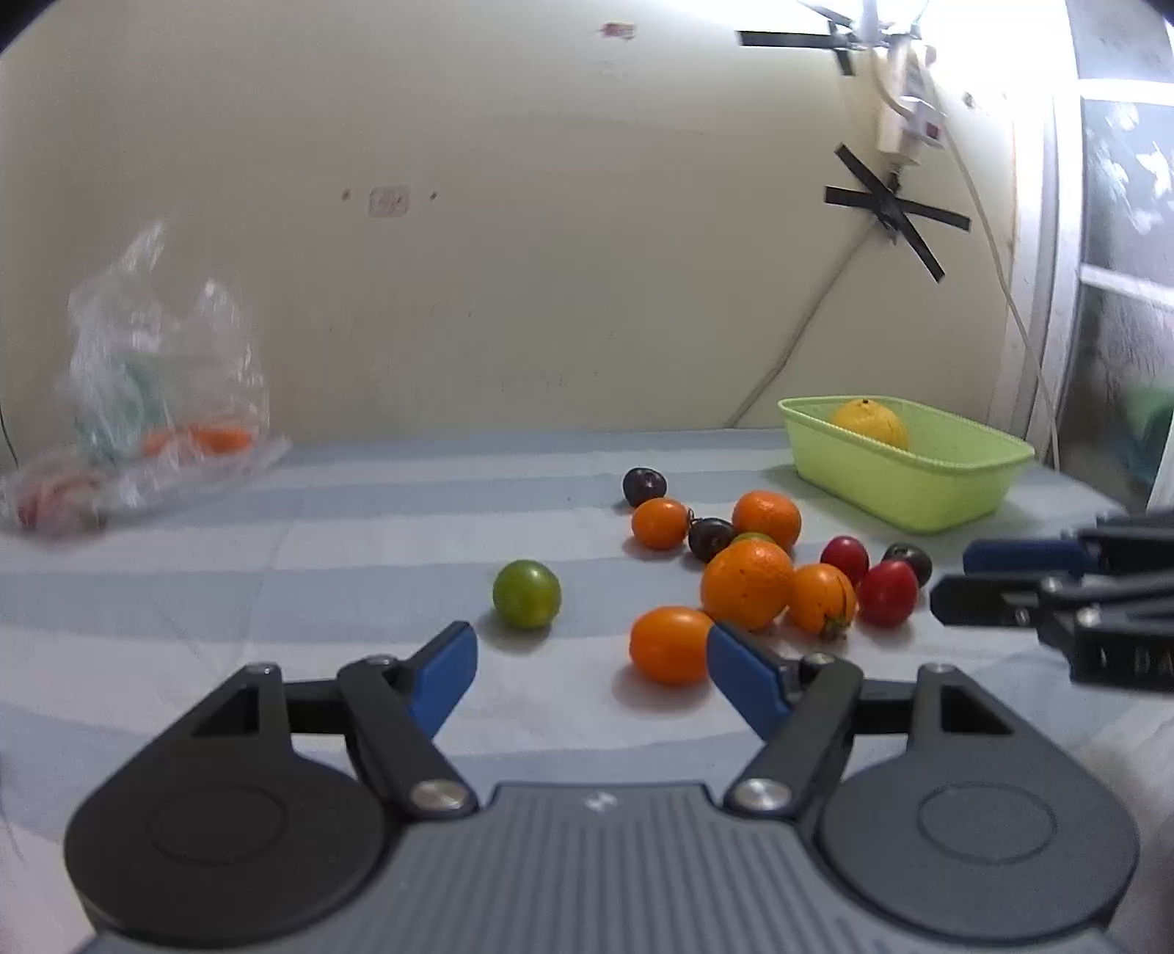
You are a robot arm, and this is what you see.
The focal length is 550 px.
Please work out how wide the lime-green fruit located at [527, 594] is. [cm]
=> I'd say 2.8 centimeters.
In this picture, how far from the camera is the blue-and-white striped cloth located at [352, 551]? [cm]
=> Approximately 27.6 centimeters.
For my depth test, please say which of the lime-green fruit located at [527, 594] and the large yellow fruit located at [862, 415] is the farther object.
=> I think the large yellow fruit.
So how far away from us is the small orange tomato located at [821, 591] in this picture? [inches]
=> About 8.5 inches.
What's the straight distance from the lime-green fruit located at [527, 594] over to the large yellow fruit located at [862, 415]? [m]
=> 0.276 meters
